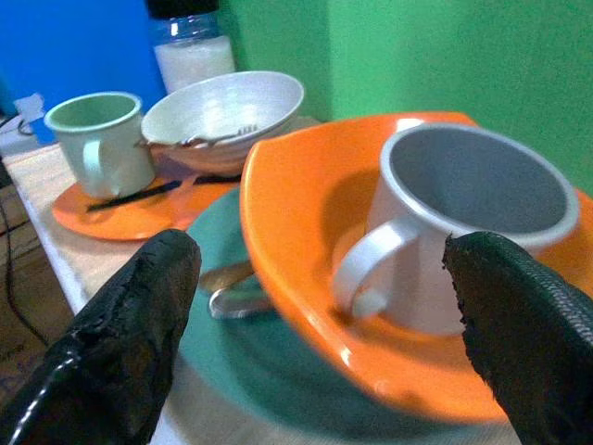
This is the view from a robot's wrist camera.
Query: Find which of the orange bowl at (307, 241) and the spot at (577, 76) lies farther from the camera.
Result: The spot at (577, 76)
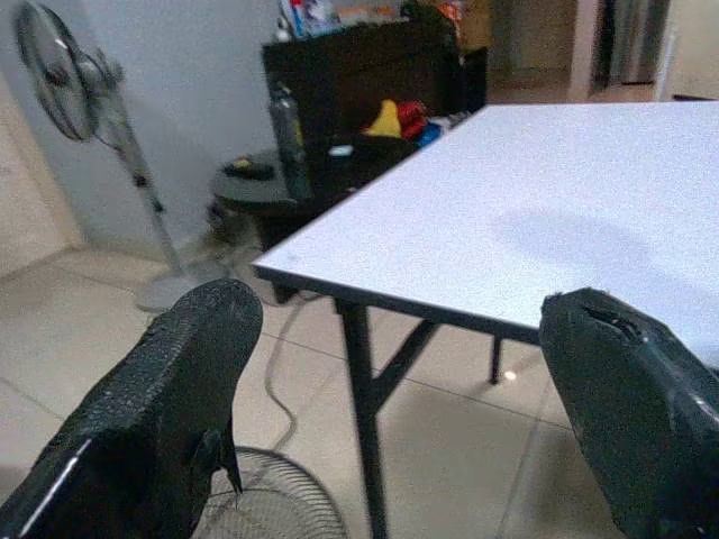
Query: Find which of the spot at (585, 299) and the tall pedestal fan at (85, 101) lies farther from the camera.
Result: The tall pedestal fan at (85, 101)
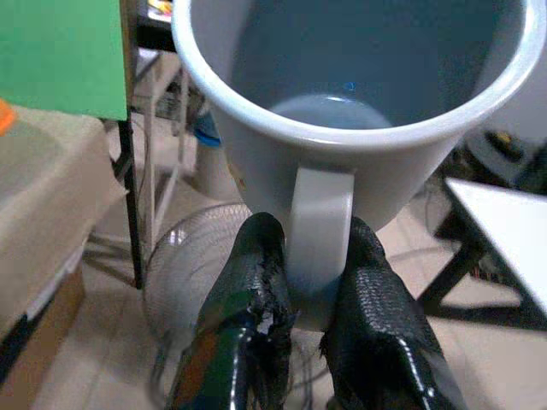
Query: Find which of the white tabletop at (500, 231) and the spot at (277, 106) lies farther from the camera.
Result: The white tabletop at (500, 231)
